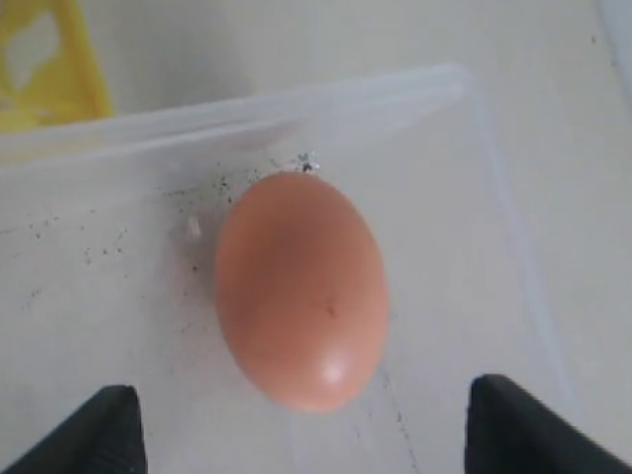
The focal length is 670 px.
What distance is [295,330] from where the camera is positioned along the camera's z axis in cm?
15.1

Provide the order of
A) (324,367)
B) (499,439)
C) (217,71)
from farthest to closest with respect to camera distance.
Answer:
(217,71)
(324,367)
(499,439)

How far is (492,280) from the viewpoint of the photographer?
25.4cm

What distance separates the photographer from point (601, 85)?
0.316 m

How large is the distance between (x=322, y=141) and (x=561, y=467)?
0.146 metres

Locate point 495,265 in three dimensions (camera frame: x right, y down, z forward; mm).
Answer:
(67, 11, 257)

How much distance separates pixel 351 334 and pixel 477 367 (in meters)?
0.103

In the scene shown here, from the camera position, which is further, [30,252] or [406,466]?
[406,466]

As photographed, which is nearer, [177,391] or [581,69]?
[177,391]

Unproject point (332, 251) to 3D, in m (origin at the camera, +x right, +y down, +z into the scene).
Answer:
(0.004, 0.003, 0.160)

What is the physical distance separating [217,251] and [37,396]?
0.054 m

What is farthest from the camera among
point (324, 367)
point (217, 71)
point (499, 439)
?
point (217, 71)

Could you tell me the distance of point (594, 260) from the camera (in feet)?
0.967

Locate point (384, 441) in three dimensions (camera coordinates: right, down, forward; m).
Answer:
(0.021, 0.064, 0.211)

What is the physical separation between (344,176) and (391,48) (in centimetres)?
5.4

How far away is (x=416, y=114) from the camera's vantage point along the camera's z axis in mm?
243

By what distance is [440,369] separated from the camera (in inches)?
9.11

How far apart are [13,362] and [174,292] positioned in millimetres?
43

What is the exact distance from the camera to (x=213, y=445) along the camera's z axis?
6.99 inches

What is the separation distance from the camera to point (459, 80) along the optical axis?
260mm

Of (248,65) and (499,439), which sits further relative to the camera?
(248,65)

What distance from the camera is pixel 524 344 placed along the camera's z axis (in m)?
0.260

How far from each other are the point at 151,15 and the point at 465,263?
0.136m
